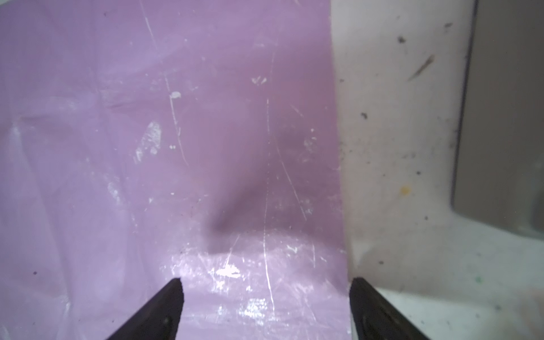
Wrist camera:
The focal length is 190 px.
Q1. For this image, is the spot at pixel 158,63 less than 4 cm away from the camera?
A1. No

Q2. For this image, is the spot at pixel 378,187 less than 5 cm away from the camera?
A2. No

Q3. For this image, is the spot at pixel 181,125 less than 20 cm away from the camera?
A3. Yes

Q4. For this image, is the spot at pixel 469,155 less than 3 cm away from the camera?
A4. No

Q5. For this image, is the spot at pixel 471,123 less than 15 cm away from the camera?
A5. Yes

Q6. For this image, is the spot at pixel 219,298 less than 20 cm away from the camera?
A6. Yes

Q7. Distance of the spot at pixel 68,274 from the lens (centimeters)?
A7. About 14.2 cm

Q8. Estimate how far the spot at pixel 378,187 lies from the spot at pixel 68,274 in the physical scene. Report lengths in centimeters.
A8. About 21.8 cm

